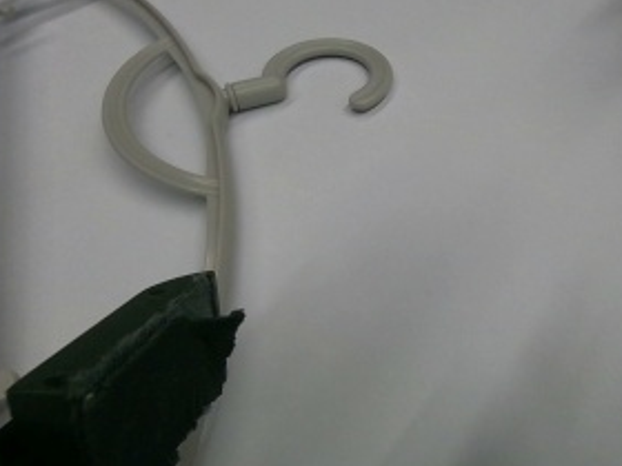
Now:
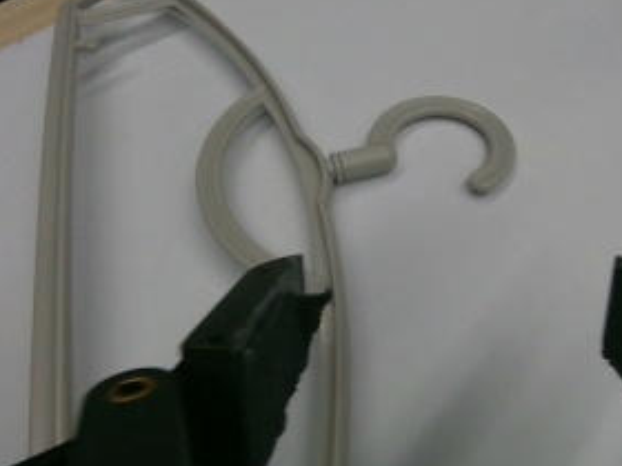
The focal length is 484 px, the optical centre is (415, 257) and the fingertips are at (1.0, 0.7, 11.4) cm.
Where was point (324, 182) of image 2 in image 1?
[217, 106]
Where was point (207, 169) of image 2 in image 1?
[113, 105]
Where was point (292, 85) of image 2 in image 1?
[194, 36]
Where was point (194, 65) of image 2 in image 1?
[107, 27]
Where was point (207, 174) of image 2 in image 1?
[113, 108]
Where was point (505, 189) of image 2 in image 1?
[384, 106]
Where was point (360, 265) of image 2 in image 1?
[255, 180]
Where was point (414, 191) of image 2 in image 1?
[303, 115]
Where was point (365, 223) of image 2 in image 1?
[259, 142]
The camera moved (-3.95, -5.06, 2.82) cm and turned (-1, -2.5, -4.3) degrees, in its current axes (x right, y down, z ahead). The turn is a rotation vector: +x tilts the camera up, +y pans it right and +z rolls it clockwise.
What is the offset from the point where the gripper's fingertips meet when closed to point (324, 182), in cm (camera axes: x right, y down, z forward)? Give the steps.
In image 1: (217, 106)
Lens distortion: small
With the camera's turn undone = (217, 106) rotated by (1, 2.5, 4.3) degrees = (252, 86)
Disparity in y = 86 − 182 = -96 px
Pixels from centre = 86 − 257 = -171 px
Depth = (focal length × move down − pixels from centre × move ahead) / disparity = (484 × (-5.06) − (-171) × 2.82) / (-96) = (-2449.04 − (-482.22)) / (-96) = -1966.82 / (-96) = 20.5 cm
Right of the camera = (x − centre x) × depth / focal length = (324 − 415) × 20.5 / 484 = -3.9 cm
Down from the camera = (y − centre y) × depth / focal length = (182 − 257) × 20.5 / 484 = -3.2 cm
Offset = (right, down, depth) − fingertips = (-3.9, -3.2, 20.5) − (1.0, 0.7, 11.4) = (-4.9, -3.9, 9.1) cm
If I closed now, would that point be between the fingertips? no
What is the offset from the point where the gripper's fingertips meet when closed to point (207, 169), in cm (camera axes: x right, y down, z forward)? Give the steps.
In image 1: (113, 105)
Lens distortion: small
With the camera's turn undone = (113, 105) rotated by (1, 2.5, 4.3) degrees = (152, 79)
Disparity in y = 79 − 169 = -90 px
Pixels from centre = 79 − 257 = -178 px
Depth = (focal length × move down − pixels from centre × move ahead) / disparity = (484 × (-5.06) − (-178) × 2.82) / (-90) = (-2449.04 − (-501.96)) / (-90) = -1947.08 / (-90) = 21.6 cm
Right of the camera = (x − centre x) × depth / focal length = (207 − 415) × 21.6 / 484 = -9.3 cm
Down from the camera = (y − centre y) × depth / focal length = (169 − 257) × 21.6 / 484 = -3.9 cm
Offset = (right, down, depth) − fingertips = (-9.3, -3.9, 21.6) − (1.0, 0.7, 11.4) = (-10.3, -4.6, 10.2) cm
If I closed now, would that point be between the fingertips? no
